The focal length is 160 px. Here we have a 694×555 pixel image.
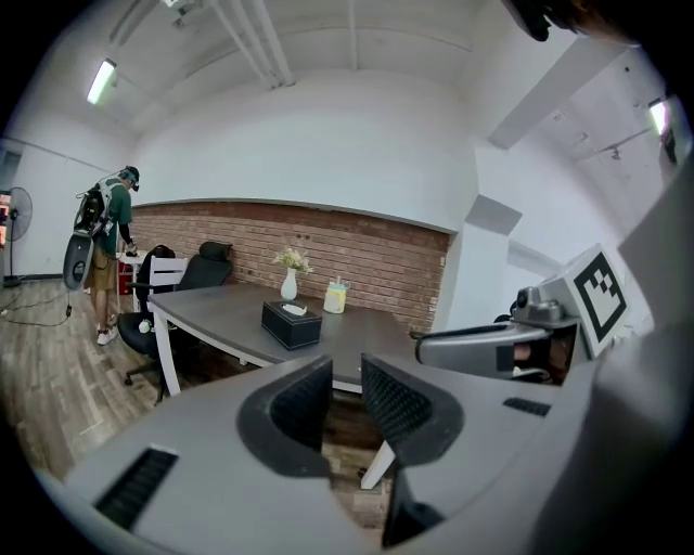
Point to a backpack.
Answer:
(91, 213)

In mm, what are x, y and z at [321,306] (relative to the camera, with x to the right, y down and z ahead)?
(-162, 185, 1032)

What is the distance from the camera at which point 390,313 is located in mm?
1149

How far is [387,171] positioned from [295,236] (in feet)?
2.743

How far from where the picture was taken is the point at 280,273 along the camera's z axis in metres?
1.251

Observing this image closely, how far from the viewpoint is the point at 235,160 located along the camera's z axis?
1.107 metres

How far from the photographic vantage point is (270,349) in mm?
447

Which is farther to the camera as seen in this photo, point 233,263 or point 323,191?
point 233,263

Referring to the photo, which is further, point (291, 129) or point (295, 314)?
point (291, 129)

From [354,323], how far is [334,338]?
22.3cm

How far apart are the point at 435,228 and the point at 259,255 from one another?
1375 mm

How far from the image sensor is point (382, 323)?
0.905 metres

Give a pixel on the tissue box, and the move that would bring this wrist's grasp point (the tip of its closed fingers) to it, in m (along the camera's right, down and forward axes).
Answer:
(292, 322), offset (-0.170, 0.081, 0.354)

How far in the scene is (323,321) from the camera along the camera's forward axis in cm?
78.5

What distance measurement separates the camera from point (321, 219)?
1.208 m

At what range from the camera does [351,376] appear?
40.7 centimetres

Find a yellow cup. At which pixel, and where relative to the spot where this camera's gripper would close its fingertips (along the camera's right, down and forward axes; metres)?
(335,296), offset (-0.072, 0.056, 0.816)

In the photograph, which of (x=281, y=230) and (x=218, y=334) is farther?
(x=281, y=230)

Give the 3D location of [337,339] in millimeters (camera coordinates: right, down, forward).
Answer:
(-35, 243, 611)

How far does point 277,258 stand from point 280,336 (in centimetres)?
70.1
